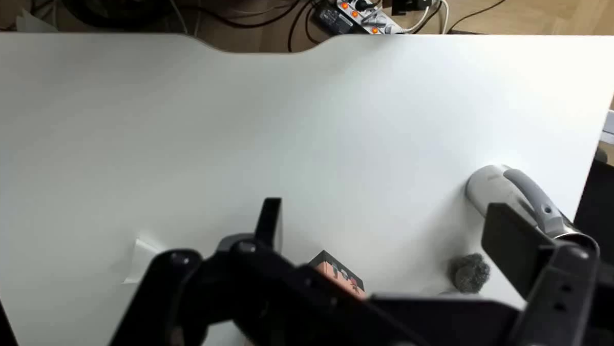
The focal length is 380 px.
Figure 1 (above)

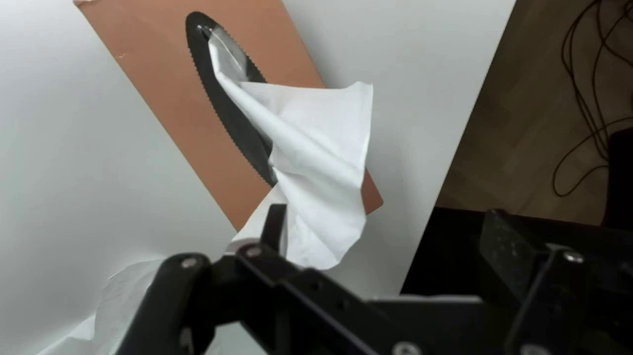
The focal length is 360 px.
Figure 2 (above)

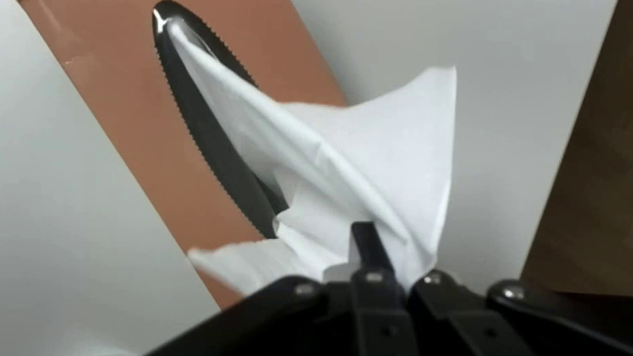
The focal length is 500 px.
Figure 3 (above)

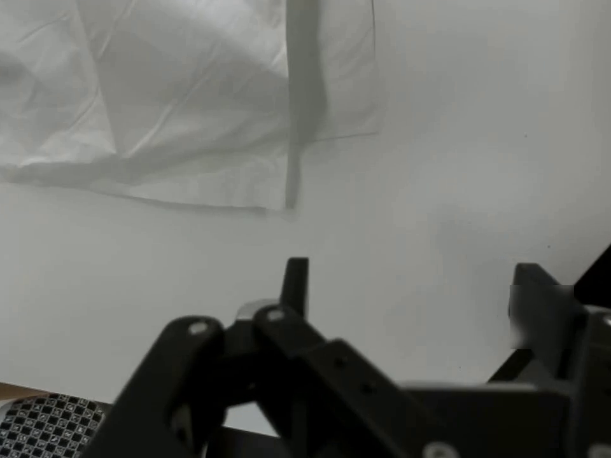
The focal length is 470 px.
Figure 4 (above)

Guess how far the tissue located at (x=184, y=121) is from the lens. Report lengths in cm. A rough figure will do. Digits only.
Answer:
30
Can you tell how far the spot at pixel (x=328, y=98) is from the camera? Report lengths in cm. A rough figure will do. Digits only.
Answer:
30
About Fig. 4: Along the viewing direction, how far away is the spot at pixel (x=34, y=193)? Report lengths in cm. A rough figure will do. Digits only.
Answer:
34
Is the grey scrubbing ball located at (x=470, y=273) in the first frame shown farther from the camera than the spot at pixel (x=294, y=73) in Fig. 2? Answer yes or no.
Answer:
yes
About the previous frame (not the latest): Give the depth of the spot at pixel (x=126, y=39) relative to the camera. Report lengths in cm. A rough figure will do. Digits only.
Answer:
24
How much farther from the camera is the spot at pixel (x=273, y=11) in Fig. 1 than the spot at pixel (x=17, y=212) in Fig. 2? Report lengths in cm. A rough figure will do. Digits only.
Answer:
119
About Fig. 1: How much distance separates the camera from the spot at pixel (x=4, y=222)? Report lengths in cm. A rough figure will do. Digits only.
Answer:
75
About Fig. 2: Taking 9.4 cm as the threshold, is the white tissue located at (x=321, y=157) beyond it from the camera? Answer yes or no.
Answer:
yes
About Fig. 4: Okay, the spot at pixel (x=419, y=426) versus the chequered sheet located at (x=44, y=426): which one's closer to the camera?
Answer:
spot at pixel (x=419, y=426)
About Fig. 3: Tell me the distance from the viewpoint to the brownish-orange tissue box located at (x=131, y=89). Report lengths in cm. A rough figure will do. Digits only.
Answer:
24
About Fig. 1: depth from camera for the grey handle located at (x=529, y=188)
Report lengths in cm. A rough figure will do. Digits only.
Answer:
53
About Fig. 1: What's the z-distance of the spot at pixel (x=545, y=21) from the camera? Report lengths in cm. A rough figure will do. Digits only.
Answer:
167
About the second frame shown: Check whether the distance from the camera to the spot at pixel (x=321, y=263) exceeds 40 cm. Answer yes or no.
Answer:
no
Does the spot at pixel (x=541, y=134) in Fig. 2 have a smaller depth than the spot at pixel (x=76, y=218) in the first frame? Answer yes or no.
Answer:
no
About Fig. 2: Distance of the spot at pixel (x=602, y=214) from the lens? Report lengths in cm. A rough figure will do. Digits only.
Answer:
153
